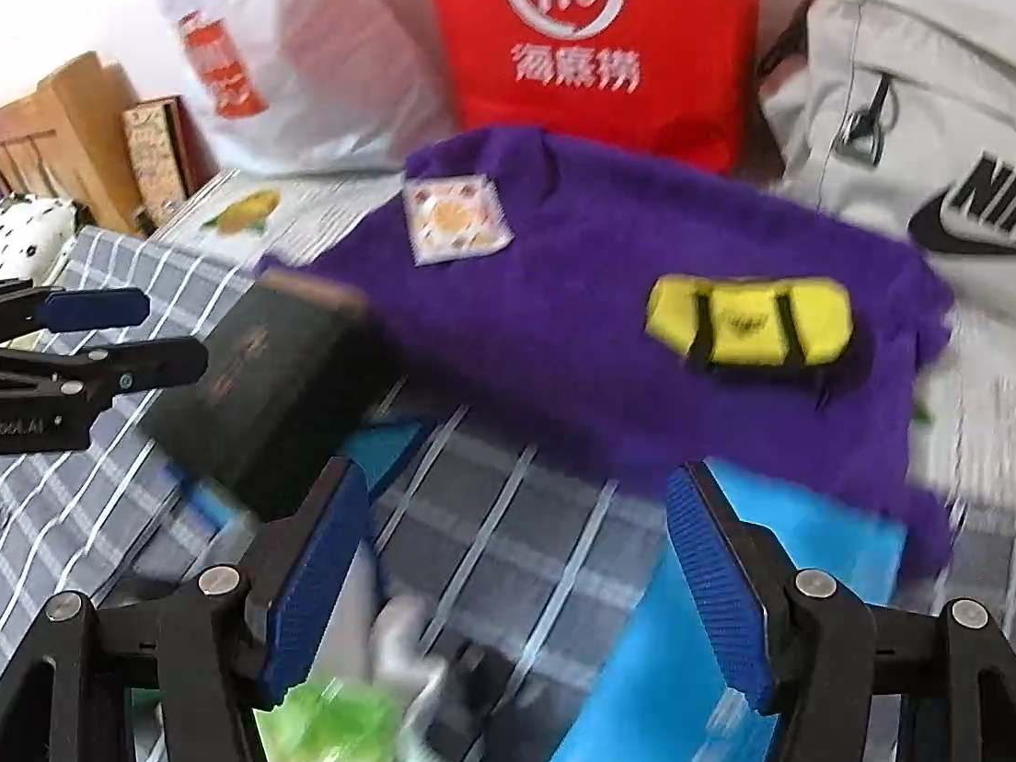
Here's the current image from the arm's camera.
Q1. If the blue tissue pack stays put, does the purple towel at x=598, y=324 need a nudge closer to the camera or farther from the camera to meet it?
1: farther 2: closer
A1. 2

Q2. Suppose the fingers open to 2 inches. Is the white fruit-print sachet narrow enough to slip between them?
1: No 2: Yes
A2. 1

Q3. Toward the blue tissue pack in the image: is the white fruit-print sachet moved up or down?
1: down 2: up
A3. 1

Q4. Against the purple towel at x=598, y=324, is the green tissue packet farther from or nearer to the camera? Select farther or closer.
1: farther 2: closer
A4. 2

Q5. Which direction, right or left, gets the blue tissue pack over to the white fruit-print sachet?
1: left 2: right
A5. 1

